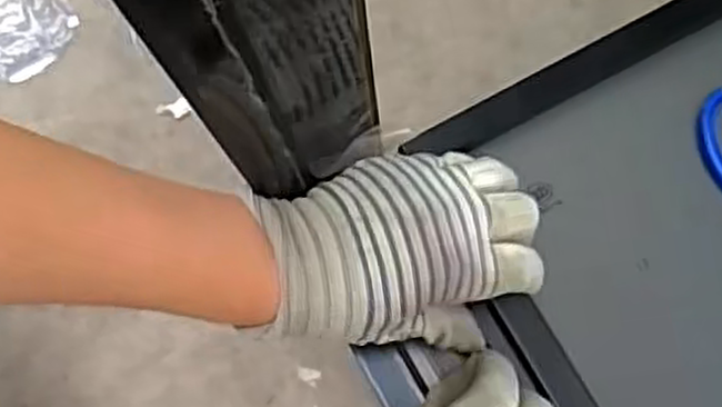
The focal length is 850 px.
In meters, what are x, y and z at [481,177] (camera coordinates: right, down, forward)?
(0.052, -0.011, 0.377)

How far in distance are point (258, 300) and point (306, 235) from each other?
0.115ft

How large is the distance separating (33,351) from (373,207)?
1.087m

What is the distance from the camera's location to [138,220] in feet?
1.047

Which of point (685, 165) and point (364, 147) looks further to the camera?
point (685, 165)

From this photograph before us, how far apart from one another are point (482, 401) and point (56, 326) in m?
1.086

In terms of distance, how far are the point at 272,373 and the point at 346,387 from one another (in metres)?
0.133

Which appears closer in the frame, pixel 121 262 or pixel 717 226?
pixel 121 262

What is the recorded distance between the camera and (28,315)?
1306 mm

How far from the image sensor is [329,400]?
1270mm

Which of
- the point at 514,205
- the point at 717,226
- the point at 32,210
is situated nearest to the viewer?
the point at 32,210

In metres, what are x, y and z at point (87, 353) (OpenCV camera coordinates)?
(-0.426, 0.233, 1.290)

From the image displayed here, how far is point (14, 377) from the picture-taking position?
1.280 meters

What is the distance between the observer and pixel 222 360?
1325 millimetres

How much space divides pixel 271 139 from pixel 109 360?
3.530 feet

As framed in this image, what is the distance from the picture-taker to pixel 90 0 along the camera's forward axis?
1495 mm

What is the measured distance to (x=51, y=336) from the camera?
4.250 ft

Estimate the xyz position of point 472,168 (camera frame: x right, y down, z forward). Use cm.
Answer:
(4.9, -1.5, 37.9)

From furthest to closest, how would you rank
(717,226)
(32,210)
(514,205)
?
(717,226) → (514,205) → (32,210)

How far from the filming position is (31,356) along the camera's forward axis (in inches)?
50.72

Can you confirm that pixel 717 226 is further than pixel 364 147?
Yes

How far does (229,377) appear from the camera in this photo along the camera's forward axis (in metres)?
1.315
